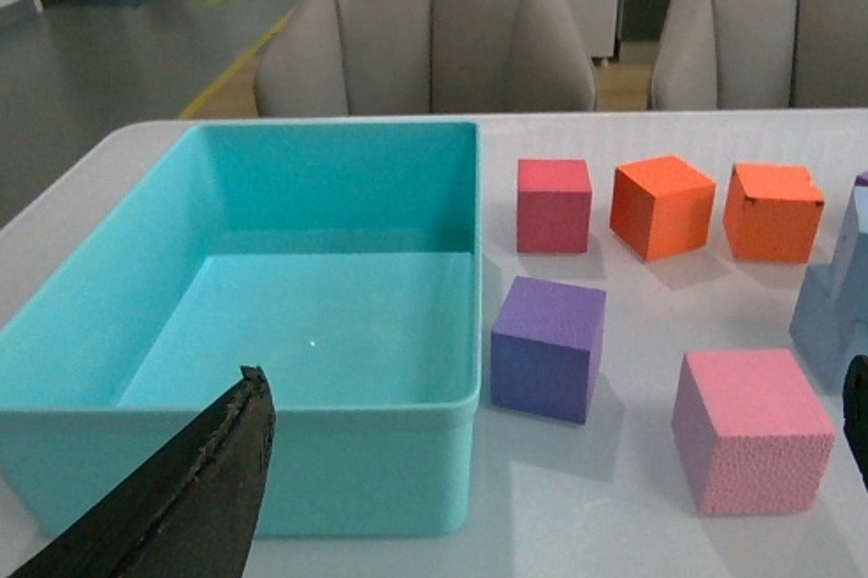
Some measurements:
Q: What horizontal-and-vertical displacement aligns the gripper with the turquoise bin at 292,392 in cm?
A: 12.6 cm to the left; 25.2 cm down
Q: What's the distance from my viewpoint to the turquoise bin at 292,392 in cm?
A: About 44.8 cm
